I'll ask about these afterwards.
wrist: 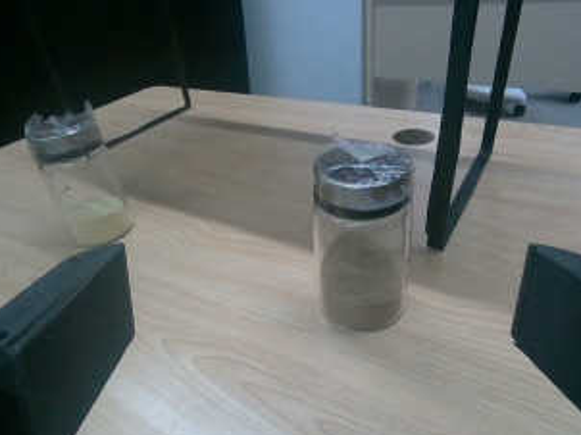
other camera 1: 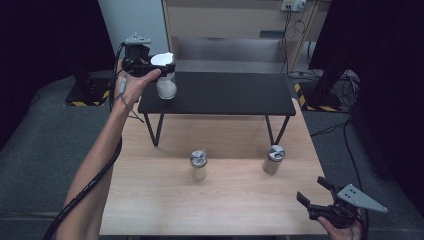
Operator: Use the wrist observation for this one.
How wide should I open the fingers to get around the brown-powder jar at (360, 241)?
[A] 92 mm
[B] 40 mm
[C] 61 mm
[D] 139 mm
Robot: C
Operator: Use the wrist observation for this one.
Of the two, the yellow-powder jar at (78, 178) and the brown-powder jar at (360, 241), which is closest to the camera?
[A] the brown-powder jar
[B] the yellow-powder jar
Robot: A
